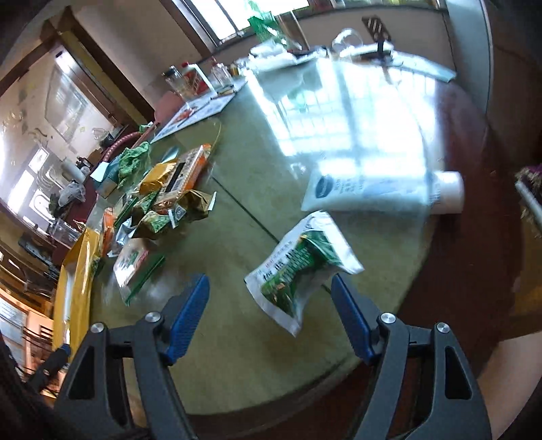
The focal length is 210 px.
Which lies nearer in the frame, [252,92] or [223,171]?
[223,171]

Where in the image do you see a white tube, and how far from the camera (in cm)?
[382, 193], 15.8 cm

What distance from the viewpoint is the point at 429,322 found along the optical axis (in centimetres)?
10.6

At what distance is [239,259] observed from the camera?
210 millimetres

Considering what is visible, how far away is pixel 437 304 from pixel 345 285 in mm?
96

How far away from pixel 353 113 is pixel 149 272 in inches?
13.24

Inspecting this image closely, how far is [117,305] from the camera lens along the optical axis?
0.267 meters

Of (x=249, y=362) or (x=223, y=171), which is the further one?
(x=223, y=171)

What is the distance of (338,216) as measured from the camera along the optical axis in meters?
0.184

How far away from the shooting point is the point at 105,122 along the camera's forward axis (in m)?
1.225

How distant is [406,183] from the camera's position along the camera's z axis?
150 millimetres

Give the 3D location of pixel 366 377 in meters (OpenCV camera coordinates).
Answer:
(0.070, 0.111, 0.107)

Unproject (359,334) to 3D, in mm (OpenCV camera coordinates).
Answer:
(35, 43, 67)

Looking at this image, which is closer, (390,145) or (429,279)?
(429,279)

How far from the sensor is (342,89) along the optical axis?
28.7 cm

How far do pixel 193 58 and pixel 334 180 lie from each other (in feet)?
5.753

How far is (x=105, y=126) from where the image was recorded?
122.1cm

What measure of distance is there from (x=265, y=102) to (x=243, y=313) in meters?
0.365
